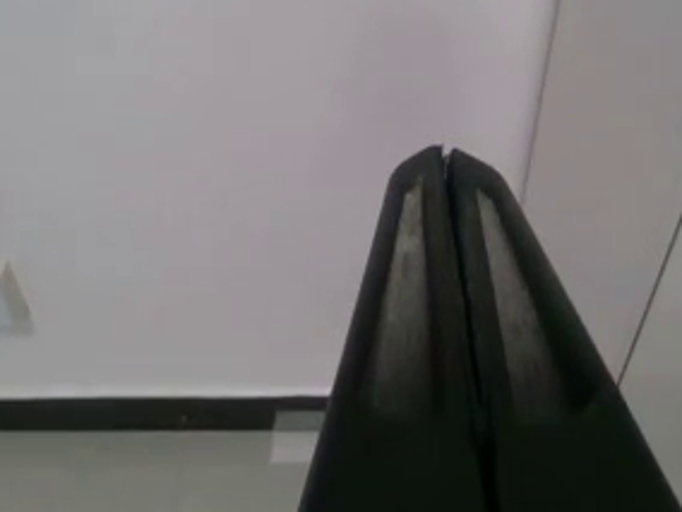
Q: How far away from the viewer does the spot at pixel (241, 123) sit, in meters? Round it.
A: around 0.81 m
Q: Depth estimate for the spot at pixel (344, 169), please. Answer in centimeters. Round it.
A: around 85 cm
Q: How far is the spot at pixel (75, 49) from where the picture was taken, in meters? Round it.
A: around 0.75 m
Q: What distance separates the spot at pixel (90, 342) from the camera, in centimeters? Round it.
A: around 107 cm
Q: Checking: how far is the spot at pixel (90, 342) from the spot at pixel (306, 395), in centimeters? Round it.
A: around 31 cm
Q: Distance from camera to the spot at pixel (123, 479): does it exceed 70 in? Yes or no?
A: no
